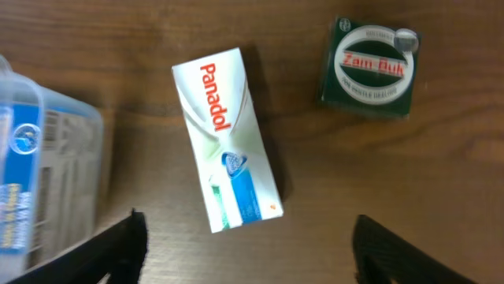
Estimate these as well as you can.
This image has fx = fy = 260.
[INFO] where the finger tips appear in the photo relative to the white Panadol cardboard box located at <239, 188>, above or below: below
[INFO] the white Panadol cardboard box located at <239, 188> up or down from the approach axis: down
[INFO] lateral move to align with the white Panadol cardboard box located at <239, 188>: 0.8 cm left
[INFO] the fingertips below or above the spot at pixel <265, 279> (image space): above
